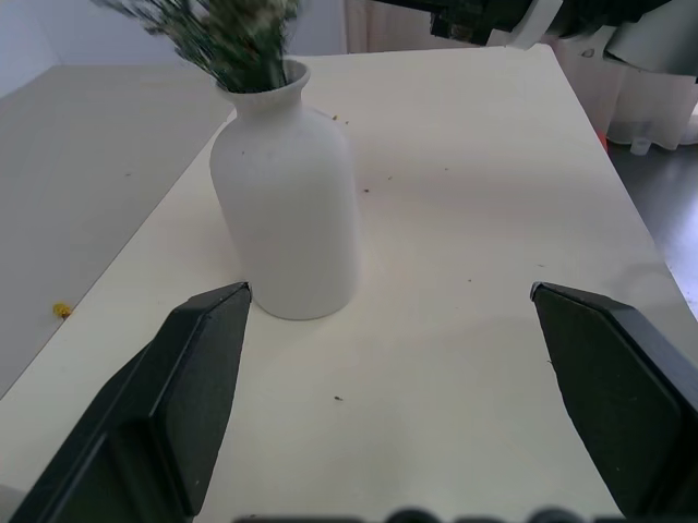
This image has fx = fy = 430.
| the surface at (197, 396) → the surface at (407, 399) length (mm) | 171 |
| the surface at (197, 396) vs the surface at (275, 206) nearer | surface at (197, 396) |
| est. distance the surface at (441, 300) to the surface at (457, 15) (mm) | 158 |
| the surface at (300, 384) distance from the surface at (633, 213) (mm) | 270 |
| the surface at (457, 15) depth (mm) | 210 |
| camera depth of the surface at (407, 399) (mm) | 225 |
